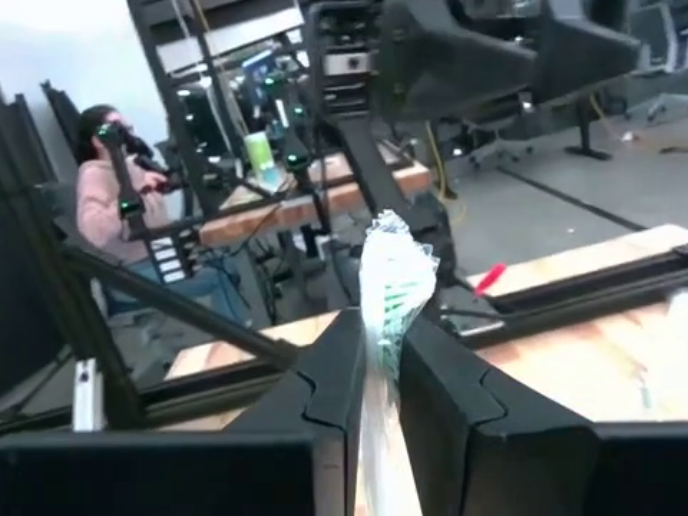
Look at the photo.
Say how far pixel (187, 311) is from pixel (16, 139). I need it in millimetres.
231 millimetres

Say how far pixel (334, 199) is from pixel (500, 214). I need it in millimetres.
2198 millimetres

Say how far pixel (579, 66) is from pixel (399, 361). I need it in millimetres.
190 millimetres

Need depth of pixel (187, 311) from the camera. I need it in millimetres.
493 millimetres

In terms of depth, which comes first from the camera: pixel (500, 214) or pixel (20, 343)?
pixel (20, 343)

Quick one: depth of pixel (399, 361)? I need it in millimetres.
104 millimetres

